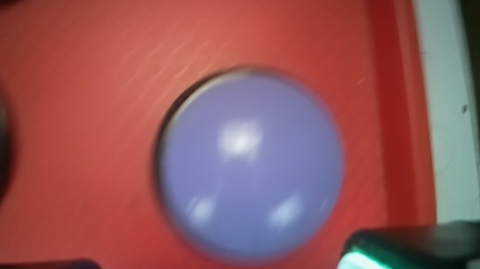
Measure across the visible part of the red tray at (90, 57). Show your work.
Physical size ≈ 20.1 cm
Opposite edges: (14, 155), (430, 155)
Apparent size = 430 - 14 = 416 px
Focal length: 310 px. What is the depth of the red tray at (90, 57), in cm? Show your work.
Distance = focal length * physical size / apparent size = 310 * 20.1 / 416 = 15.0 cm
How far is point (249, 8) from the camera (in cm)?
14.9
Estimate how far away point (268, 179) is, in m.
0.116
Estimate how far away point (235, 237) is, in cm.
11.7
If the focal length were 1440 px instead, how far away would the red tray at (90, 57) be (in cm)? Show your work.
Distance = focal length * physical size / apparent size = 1440 * 20.1 / 416 = 69.6 cm
